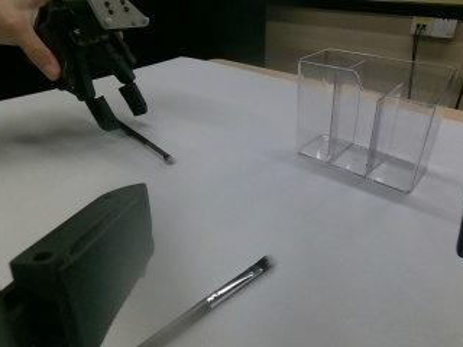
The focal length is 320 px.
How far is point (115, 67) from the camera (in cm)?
36.8
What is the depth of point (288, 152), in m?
0.349
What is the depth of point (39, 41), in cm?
30.9
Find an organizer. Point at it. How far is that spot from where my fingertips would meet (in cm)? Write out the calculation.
Where the fingertips would meet: at (300, 191), depth ≈ 11.2 cm
Organizer: at (372, 97), depth ≈ 26.2 cm
Forward = object depth - fingertip depth = 26.2 - 11.2 = 15.0 cm
Right of the fingertips ≈ 7.2 cm
Down from the fingertips ≈ -6.9 cm
Distance = √(forward² + right² + down²) = √(15.0² + 7.2² + (-6.9)²) = 18.0 cm
